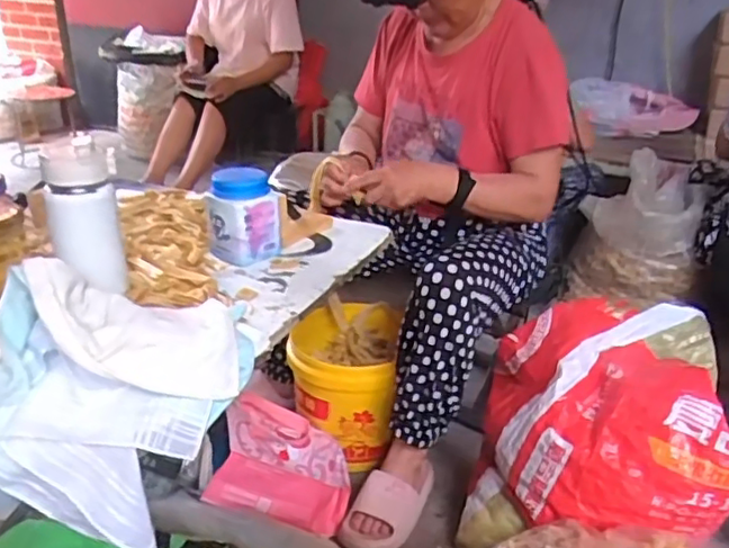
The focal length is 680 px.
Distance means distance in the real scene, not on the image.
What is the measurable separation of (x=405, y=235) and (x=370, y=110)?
282 mm

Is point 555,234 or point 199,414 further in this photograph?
point 555,234

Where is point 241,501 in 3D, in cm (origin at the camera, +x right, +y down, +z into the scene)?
(-19.0, 35.2, 105.3)

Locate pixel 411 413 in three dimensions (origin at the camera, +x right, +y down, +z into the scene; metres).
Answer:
(0.079, 0.236, 1.143)

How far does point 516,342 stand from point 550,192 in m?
0.269

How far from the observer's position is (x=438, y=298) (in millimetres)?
1043

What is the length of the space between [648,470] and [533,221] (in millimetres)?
486

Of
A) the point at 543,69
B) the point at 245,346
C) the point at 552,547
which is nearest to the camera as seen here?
the point at 245,346

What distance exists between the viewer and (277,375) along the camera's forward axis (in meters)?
1.448

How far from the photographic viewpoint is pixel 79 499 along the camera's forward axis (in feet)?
2.079

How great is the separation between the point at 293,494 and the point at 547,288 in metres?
0.677

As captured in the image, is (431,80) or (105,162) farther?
(431,80)

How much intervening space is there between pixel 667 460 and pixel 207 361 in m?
0.648

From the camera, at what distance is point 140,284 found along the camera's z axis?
0.852 metres

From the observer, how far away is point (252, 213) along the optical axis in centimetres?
94.9

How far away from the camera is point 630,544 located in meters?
0.891

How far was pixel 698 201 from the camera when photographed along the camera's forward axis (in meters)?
1.531

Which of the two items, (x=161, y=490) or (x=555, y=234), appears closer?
(x=161, y=490)

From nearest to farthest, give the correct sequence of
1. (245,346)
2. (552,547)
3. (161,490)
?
(245,346) < (552,547) < (161,490)

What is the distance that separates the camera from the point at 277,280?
36.89 inches

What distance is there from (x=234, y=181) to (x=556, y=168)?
54.7 cm

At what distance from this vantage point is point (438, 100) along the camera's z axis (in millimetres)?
1231

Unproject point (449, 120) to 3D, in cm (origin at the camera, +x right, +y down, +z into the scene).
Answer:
(15.0, -26.8, 120.5)
